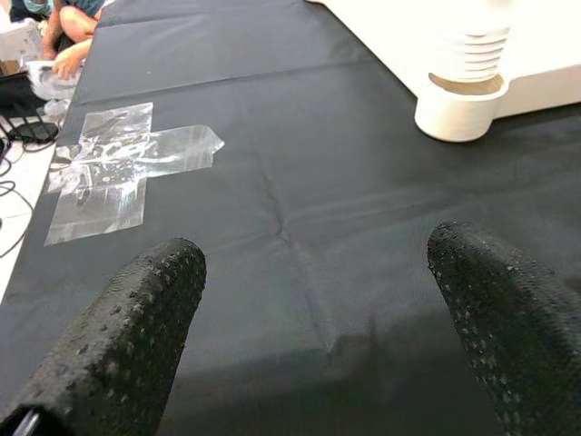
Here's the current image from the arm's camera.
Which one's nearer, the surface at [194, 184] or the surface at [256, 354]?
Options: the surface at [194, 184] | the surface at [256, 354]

the surface at [256, 354]

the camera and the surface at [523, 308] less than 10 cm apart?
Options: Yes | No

Yes

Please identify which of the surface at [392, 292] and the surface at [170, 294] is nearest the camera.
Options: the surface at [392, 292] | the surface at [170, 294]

the surface at [170, 294]

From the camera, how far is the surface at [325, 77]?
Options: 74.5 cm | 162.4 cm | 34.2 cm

34.2 cm

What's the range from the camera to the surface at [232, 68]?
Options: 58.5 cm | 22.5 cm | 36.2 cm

36.2 cm

